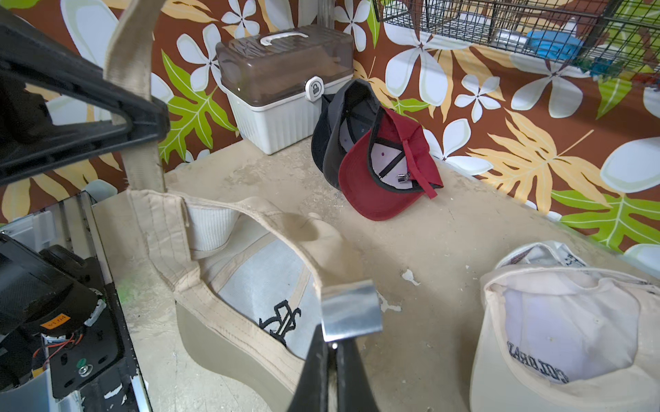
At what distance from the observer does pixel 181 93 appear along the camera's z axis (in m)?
0.559

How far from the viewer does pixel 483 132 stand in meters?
0.549

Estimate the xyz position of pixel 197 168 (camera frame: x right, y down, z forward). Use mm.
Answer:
(-332, -89, 587)

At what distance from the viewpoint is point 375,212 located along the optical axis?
483mm

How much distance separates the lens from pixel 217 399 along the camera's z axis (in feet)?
0.968

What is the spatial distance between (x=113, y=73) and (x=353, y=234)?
401mm

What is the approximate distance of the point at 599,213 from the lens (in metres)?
0.463

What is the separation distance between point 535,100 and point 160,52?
777mm

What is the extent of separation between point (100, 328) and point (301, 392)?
444 mm

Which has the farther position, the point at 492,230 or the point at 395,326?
the point at 492,230

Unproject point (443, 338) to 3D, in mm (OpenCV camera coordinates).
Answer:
(170, 183, 341)

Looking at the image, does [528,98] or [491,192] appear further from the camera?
[491,192]

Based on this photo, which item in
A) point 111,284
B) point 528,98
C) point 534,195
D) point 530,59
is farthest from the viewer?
point 534,195

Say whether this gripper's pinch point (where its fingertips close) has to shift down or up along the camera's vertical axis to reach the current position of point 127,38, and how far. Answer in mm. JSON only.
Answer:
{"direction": "up", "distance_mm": 116}

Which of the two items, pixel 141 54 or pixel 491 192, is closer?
pixel 141 54

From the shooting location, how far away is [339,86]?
64.3 cm

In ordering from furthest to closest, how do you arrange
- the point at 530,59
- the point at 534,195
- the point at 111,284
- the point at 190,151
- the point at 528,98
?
the point at 190,151
the point at 534,195
the point at 528,98
the point at 530,59
the point at 111,284

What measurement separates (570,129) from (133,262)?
0.843 meters

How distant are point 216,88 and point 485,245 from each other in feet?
2.358

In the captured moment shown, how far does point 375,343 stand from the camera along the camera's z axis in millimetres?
337

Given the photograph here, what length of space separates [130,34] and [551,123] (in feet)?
2.088

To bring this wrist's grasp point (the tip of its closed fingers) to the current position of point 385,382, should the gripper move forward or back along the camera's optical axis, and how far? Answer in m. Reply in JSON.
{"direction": "forward", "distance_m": 0.211}

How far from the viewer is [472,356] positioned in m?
0.327

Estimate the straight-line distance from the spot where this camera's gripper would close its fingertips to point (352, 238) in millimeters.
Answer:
360

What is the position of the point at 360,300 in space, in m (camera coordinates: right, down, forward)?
(0.011, 0.030, 0.079)

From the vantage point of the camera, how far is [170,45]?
0.498m

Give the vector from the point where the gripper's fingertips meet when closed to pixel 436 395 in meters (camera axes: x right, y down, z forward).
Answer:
(0.139, 0.178, 0.203)
